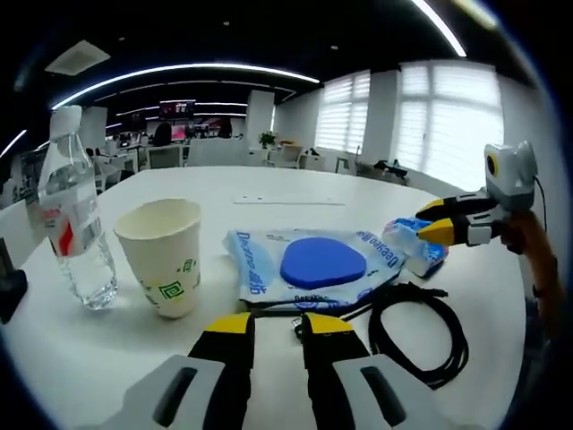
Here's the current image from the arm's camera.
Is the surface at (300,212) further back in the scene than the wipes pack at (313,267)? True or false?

True.

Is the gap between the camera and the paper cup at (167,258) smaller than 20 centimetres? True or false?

True.

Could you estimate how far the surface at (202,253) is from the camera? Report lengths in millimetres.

Approx. 222 millimetres.

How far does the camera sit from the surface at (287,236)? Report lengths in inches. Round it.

Approx. 10 inches.

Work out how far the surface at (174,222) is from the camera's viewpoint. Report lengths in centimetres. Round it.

Approx. 14 centimetres.

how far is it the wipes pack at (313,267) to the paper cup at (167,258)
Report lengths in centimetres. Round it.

Approx. 15 centimetres.

